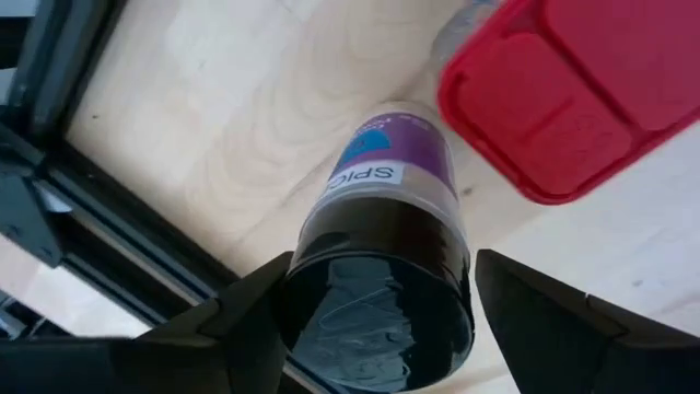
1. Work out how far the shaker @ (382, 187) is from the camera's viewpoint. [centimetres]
Roughly 8.8 centimeters
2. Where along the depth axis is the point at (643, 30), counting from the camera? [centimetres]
Roughly 6.2 centimeters
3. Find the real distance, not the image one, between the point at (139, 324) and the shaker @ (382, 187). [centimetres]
Roughly 26.0 centimeters
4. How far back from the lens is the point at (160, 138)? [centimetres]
Roughly 18.9 centimeters
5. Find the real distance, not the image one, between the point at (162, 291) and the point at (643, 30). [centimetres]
Roughly 27.2 centimeters
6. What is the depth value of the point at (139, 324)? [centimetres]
Roughly 26.3 centimeters
